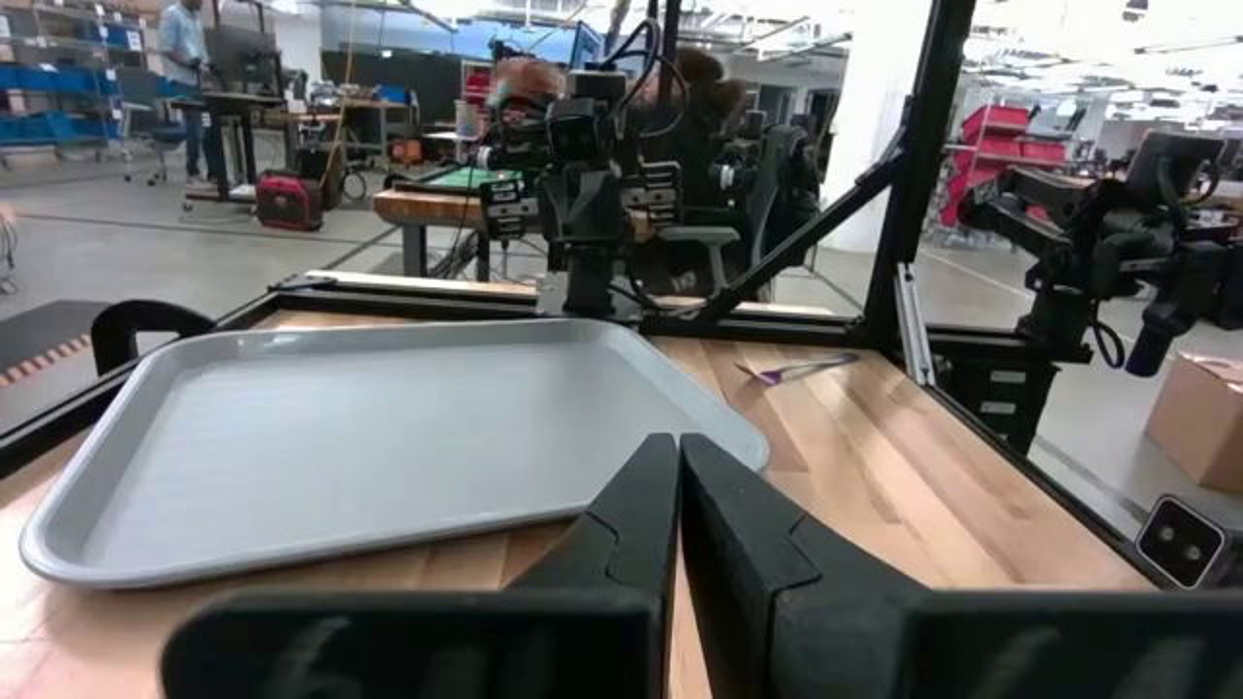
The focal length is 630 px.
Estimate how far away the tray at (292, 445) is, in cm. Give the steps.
Actual size ≈ 45.4 cm
Opposite edges: (56, 481), (686, 375)
Size in the image = sqrt((686 - 56)^2 + (481 - 375)^2) = 639 px
Depth = focal length * actual size / size in the image = 630 * 45.4 / 639 = 44.8 cm
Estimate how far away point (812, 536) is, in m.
0.070
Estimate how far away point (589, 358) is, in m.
0.675
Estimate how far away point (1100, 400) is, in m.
3.204
